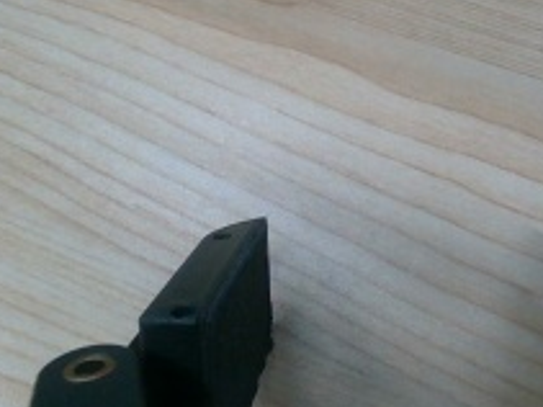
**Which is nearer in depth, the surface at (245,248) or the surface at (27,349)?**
the surface at (245,248)

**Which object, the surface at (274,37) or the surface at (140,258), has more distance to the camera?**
the surface at (274,37)

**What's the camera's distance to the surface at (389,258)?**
113 mm

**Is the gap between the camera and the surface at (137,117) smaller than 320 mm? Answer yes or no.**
yes

